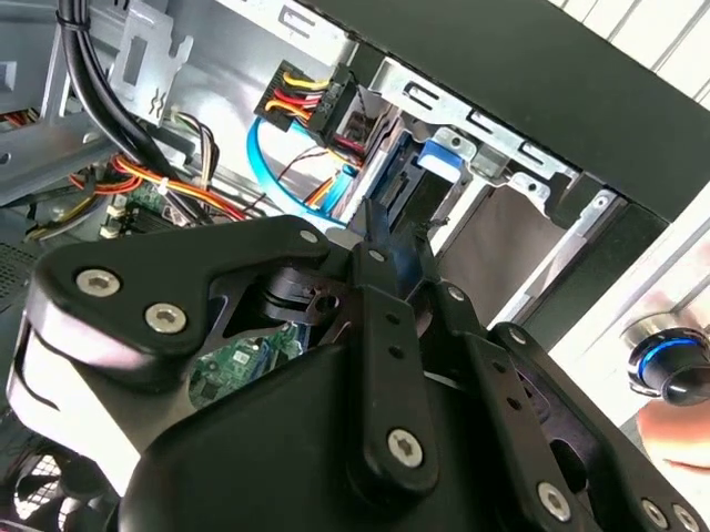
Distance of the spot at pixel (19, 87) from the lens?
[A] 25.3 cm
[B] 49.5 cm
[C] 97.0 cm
[A] 25.3 cm
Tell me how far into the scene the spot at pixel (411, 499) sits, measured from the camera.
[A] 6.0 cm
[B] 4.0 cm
[A] 6.0 cm
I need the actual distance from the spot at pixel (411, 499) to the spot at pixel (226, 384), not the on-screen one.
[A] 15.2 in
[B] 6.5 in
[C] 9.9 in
[A] 15.2 in
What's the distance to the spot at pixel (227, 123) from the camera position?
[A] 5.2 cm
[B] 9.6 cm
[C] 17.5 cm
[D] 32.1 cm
[D] 32.1 cm
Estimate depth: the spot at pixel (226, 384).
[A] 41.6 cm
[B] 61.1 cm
[A] 41.6 cm
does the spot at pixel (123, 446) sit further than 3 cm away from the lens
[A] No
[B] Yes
[B] Yes
